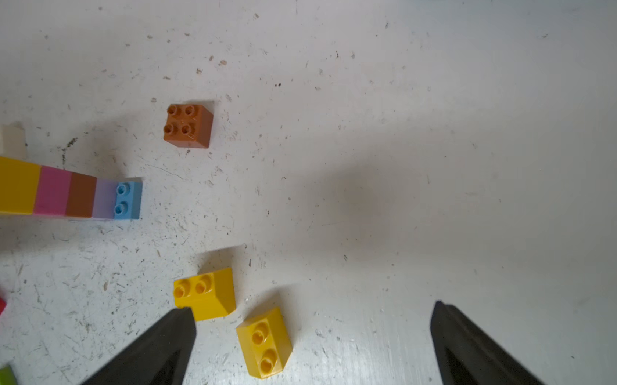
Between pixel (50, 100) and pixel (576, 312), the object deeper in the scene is pixel (50, 100).
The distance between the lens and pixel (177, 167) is 9.1 inches.
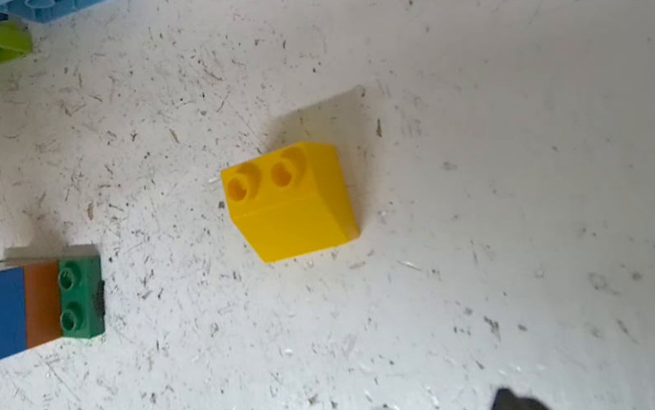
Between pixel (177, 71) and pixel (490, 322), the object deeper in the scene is pixel (177, 71).
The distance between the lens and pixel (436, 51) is 7.5 inches.
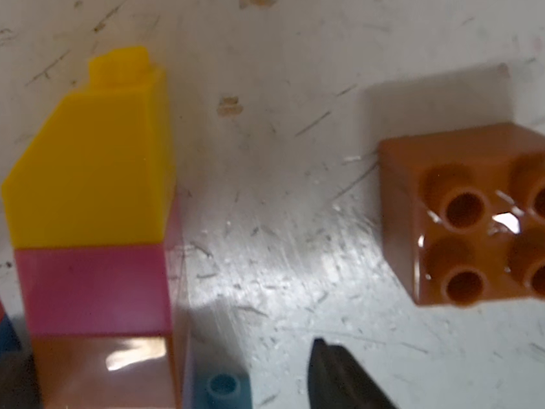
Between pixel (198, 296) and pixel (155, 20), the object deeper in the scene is pixel (198, 296).
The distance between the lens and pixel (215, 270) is 5.0 inches.
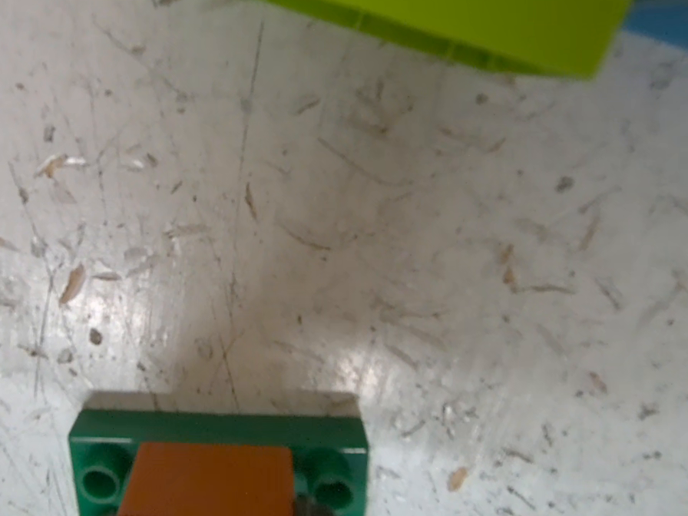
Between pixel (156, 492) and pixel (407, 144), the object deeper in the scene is pixel (407, 144).
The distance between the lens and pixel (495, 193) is 4.2 inches.
